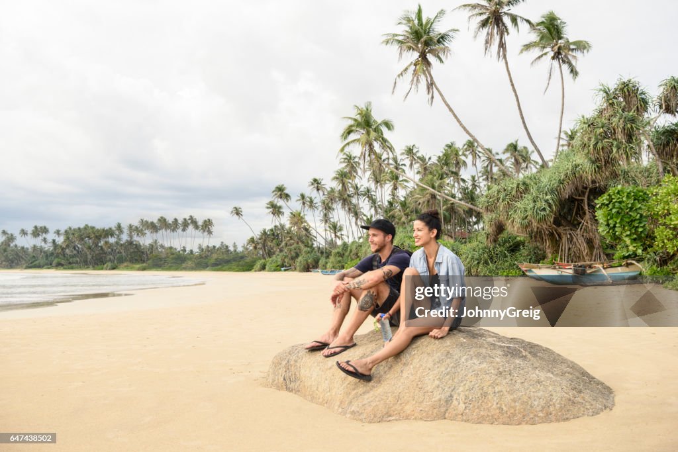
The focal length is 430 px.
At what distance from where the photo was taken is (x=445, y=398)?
330 centimetres

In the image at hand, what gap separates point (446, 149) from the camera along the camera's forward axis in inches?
1875

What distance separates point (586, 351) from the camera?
5.57 m

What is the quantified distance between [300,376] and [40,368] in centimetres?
353

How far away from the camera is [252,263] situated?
6931 cm

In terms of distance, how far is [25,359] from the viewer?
5859 mm

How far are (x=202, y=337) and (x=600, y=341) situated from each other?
20.7 ft

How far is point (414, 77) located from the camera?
2284cm

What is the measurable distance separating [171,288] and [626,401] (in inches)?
959

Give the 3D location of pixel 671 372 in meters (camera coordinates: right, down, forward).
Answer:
(3.40, 1.50, 4.38)

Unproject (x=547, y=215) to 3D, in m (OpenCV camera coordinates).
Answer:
(8.05, -0.41, 16.55)

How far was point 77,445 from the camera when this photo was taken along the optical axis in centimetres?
302

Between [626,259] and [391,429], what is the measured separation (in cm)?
1386

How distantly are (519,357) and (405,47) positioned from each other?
2193cm

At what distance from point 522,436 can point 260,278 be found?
3506cm

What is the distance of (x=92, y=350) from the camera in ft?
21.0

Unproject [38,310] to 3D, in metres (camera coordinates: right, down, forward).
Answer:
(-9.02, 2.55, 12.85)

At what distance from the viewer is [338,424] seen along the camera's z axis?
10.8 feet

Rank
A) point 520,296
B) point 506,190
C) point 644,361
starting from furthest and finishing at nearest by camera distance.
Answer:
point 506,190
point 520,296
point 644,361

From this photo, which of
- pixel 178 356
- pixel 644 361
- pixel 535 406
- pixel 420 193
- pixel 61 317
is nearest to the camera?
pixel 535 406

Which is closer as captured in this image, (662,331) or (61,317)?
(662,331)

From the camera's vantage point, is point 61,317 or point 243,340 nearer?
point 243,340

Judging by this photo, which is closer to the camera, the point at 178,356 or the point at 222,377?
the point at 222,377
